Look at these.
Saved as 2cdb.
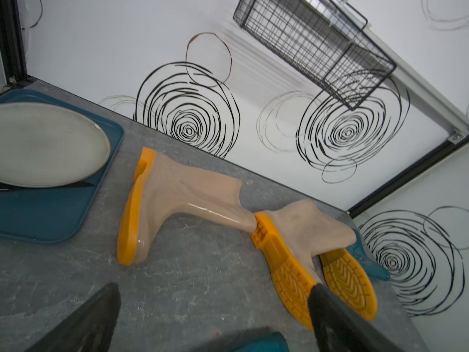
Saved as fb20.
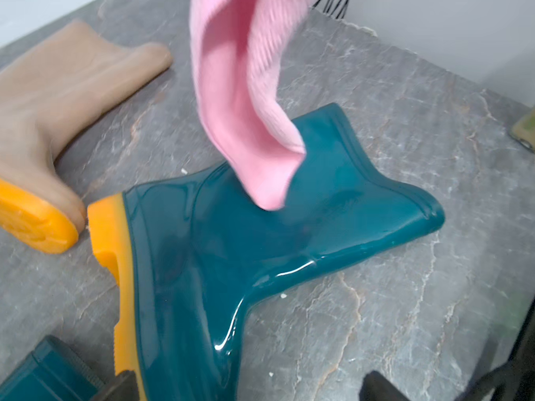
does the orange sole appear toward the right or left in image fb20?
left
